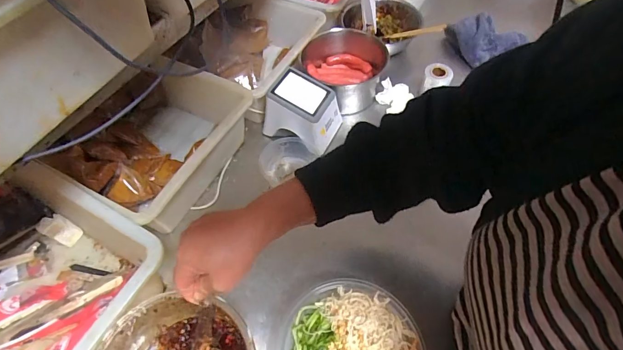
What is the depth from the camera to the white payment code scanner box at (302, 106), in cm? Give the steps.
Edges: (266, 94), (338, 131)
Real size across the line of sight ≈ 15.0 cm
Size in the image = √((338 − 266)² + (131 − 94)²) = 81 px
Focal length ≈ 360 px
Depth = focal length × real size / size in the image = 360 × 15.0 / 81 = 66.7 cm
